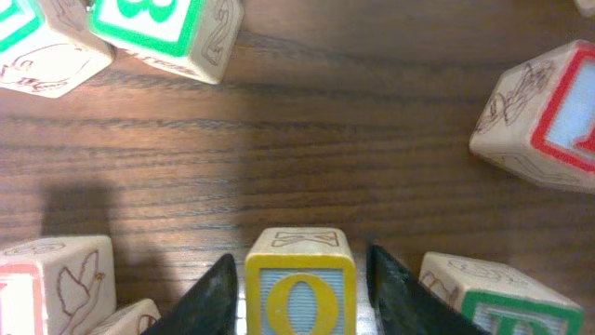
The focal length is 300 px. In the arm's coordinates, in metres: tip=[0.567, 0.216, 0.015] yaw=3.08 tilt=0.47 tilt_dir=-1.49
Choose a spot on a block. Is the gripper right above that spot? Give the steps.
Block: at (300, 264)
Going straight down, the gripper lands at: (293, 276)
Offset right in the image ≈ 0.003 m
Offset up in the image ≈ 0.008 m
Image right, in the arm's axes = (cos(yaw), sin(yaw)) = (cos(3.08), sin(3.08)) = (-0.998, 0.062)
Image up, in the arm's axes = (-sin(yaw), cos(yaw)) = (-0.062, -0.998)
Move = offset right × image right + offset up × image up = 0.003 × (-0.998, 0.062) + 0.008 × (-0.062, -0.998) = (-0.003, -0.008) m
Goal = tip + move = (0.567, 0.216) + (-0.003, -0.008) = (0.564, 0.208) m
Distance to move = √((-0.003)² + (-0.008)²) = 0.009 m
Lined up (within 0.02 m)? 0.009 < 0.02, so yes
